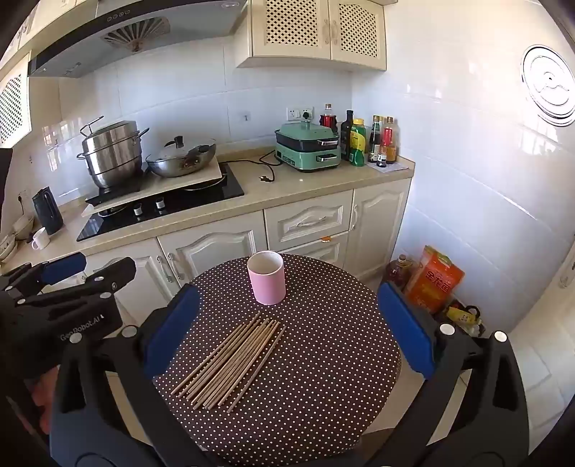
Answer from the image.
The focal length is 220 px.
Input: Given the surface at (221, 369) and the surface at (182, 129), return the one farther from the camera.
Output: That's the surface at (182, 129).
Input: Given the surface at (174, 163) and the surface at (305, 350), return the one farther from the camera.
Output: That's the surface at (174, 163).
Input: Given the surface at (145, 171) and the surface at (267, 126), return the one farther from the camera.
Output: That's the surface at (267, 126).
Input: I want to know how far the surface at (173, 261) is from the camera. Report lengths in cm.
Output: The depth is 74.4 cm.
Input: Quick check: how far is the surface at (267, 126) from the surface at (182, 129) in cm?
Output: Close to 48.9 cm.
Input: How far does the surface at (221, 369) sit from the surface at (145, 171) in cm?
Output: Looks like 86.3 cm.
